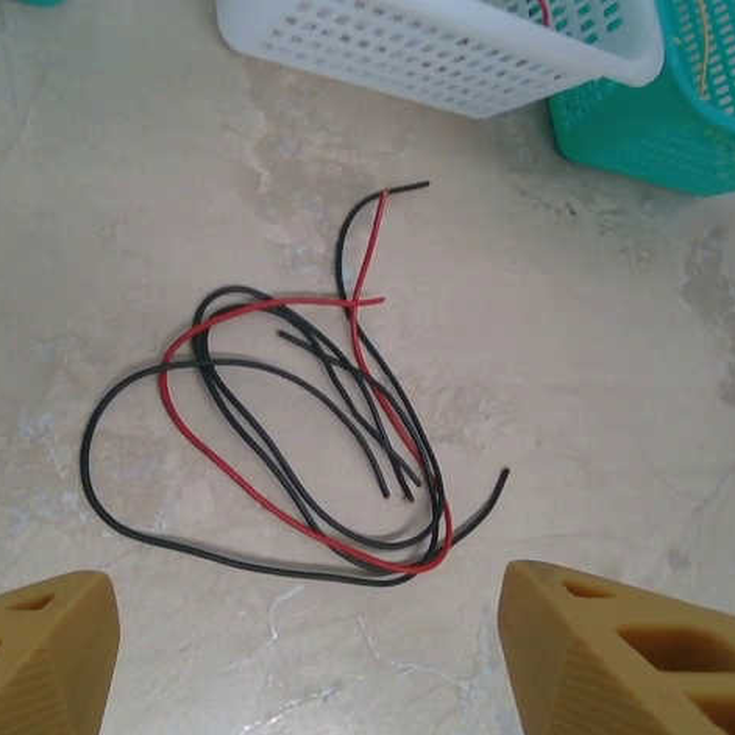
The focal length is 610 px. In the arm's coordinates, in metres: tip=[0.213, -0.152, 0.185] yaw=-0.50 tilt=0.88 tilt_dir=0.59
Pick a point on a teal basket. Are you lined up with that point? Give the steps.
Teal basket: pixel (676, 133)
Where the gripper would land if it went straight down: (87, 569)
Offset right in the image ≈ 0.318 m
Offset up in the image ≈ 0.265 m
Image right, in the arm's axes = (cos(yaw), sin(yaw)) = (cos(-0.50), sin(-0.50)) = (0.878, -0.479)
Image up, in the arm's axes = (-sin(yaw), cos(yaw)) = (0.479, 0.878)
Move = offset right × image right + offset up × image up = 0.318 × (0.878, -0.479) + 0.265 × (0.479, 0.878) = (0.406, 0.080) m
Goal = tip + move = (0.213, -0.152) + (0.406, 0.080) = (0.619, -0.072) m
Length of the move = √(0.406² + 0.080²) = 0.414 m
Lined up (within 0.02 m)? 0.414 ≥ 0.02, so no
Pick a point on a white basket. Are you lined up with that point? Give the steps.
White basket: pixel (472, 58)
Where the gripper would land if it went straight down: (87, 569)
Offset right in the image ≈ 0.151 m
Offset up in the image ≈ 0.253 m
Image right, in the arm's axes = (cos(yaw), sin(yaw)) = (cos(-0.50), sin(-0.50)) = (0.878, -0.479)
Image up, in the arm's axes = (-sin(yaw), cos(yaw)) = (0.479, 0.878)
Move = offset right × image right + offset up × image up = 0.151 × (0.878, -0.479) + 0.253 × (0.479, 0.878) = (0.254, 0.150) m
Goal = tip + move = (0.213, -0.152) + (0.254, 0.150) = (0.467, -0.002) m
Length of the move = √(0.254² + 0.150²) = 0.295 m
Lined up (within 0.02 m)? 0.295 ≥ 0.02, so no
